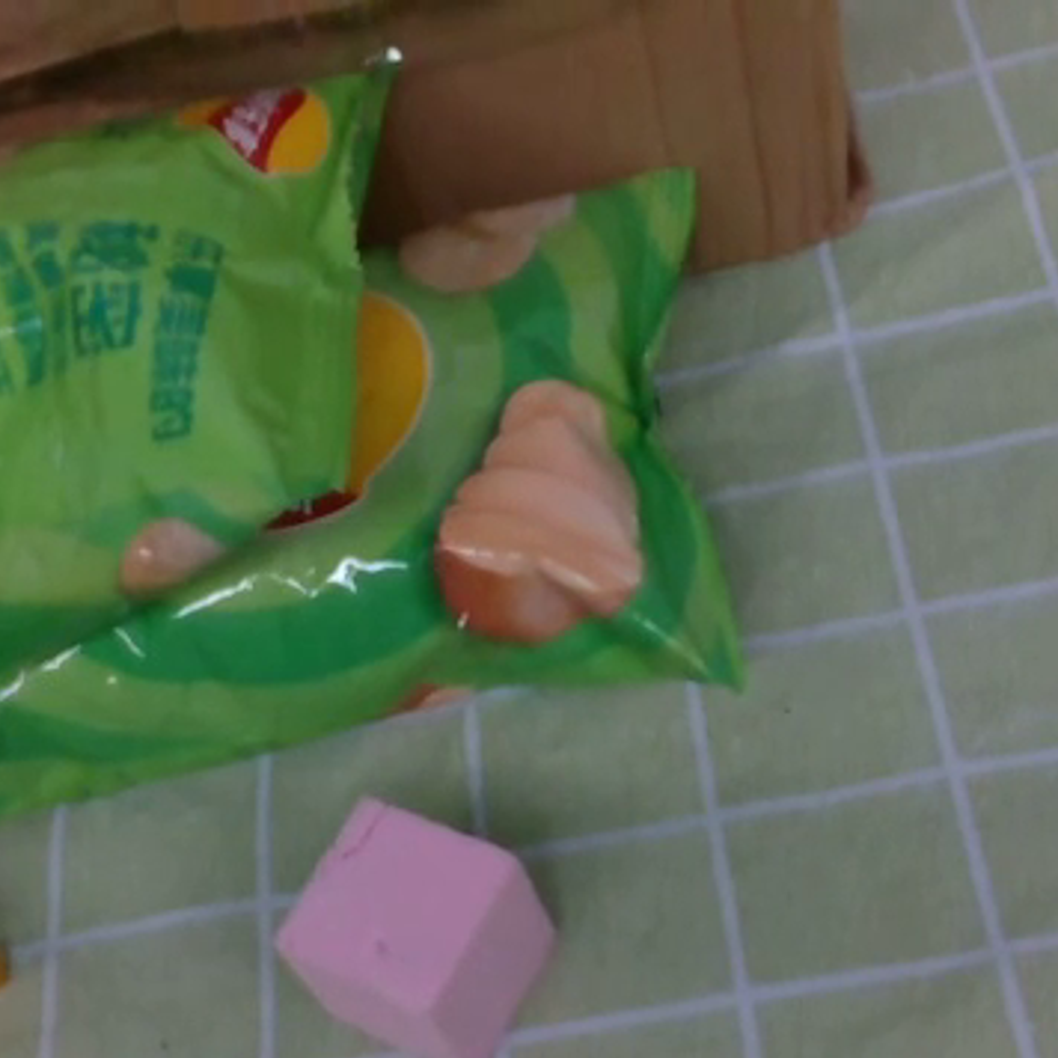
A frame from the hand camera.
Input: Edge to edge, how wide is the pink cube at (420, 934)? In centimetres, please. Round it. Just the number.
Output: 5
